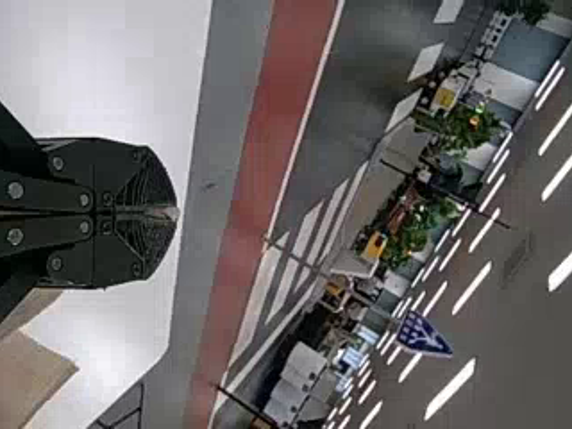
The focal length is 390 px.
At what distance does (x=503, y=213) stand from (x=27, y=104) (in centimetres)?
877.5

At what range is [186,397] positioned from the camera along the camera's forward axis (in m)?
4.432

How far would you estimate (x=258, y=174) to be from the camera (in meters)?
3.103

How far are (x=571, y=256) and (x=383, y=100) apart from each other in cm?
307.2

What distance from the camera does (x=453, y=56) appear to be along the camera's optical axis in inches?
352.68

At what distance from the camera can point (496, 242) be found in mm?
7061

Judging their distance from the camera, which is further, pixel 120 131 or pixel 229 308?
pixel 229 308

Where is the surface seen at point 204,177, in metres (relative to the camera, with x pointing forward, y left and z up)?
(2.446, 0.504, 0.229)

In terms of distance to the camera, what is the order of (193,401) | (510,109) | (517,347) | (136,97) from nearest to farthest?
(136,97)
(517,347)
(193,401)
(510,109)

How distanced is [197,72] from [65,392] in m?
0.637

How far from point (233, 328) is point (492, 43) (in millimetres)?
12999

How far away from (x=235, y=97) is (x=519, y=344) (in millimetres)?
3697

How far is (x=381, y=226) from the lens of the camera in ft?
36.656

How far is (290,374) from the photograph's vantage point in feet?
28.372

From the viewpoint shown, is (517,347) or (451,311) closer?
(517,347)

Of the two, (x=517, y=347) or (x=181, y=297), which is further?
(x=517, y=347)

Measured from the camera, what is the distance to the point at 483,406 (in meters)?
3.869

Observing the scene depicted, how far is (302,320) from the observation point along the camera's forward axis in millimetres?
9472

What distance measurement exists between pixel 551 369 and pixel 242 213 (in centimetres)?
282.6

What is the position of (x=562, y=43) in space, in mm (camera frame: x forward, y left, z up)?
(11926, -8909, 5514)

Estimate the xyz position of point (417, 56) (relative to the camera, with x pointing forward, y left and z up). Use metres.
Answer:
(5.899, -2.048, 2.465)

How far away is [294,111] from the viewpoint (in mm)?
3088

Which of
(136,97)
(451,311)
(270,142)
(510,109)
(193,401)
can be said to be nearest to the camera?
(136,97)
